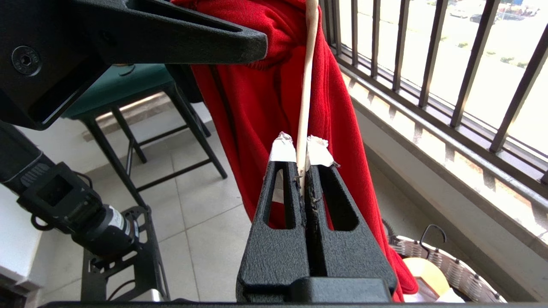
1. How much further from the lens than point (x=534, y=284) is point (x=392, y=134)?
About 11.5 inches.
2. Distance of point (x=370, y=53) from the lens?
About 44.7 inches.
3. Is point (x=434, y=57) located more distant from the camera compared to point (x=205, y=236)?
No.
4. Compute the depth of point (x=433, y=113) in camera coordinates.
About 35.0 inches.
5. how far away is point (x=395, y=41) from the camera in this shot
About 38.7 inches.
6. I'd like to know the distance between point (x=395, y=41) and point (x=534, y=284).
About 32.0 inches.
